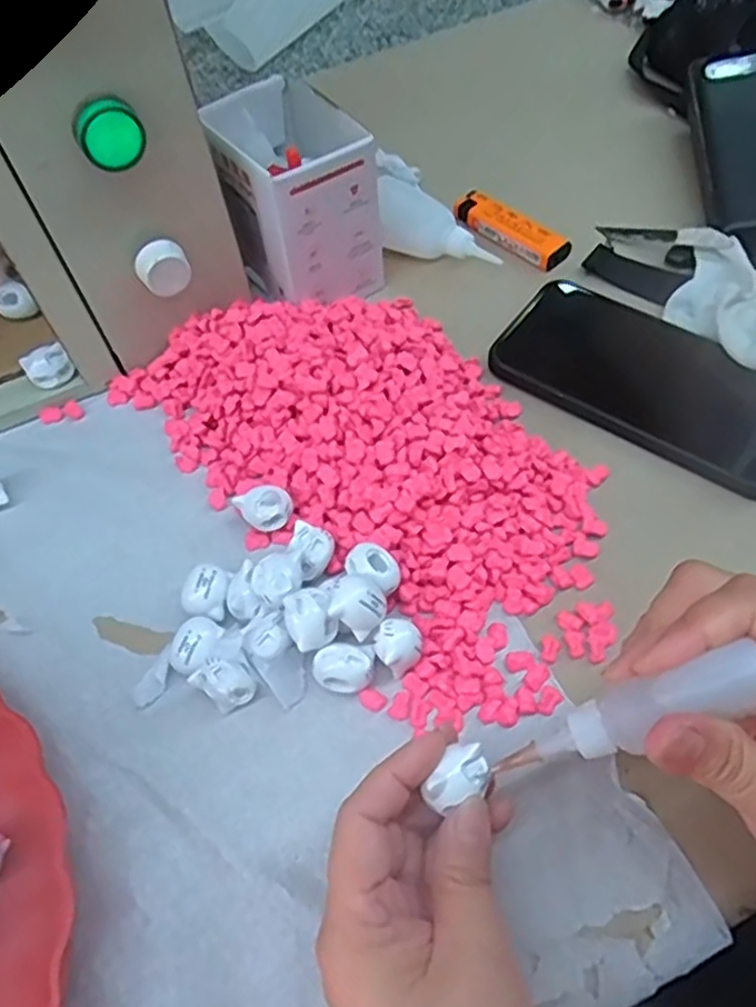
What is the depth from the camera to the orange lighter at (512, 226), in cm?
46.8
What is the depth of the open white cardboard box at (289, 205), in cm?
43.2
